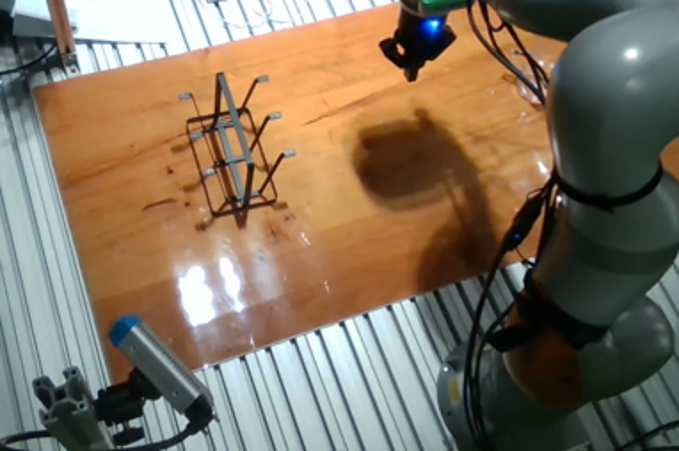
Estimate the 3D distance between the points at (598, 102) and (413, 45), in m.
0.533
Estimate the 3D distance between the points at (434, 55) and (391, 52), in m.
0.085
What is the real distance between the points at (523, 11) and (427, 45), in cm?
38.3
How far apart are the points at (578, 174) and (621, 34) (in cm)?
14.9
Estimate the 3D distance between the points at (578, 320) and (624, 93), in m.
0.300
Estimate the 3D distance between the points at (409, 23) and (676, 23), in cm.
49.5
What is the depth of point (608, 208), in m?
0.838
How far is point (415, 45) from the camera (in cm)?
126.0
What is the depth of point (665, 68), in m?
0.742
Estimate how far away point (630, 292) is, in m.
0.893
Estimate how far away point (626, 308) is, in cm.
90.8
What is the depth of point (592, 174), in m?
0.811
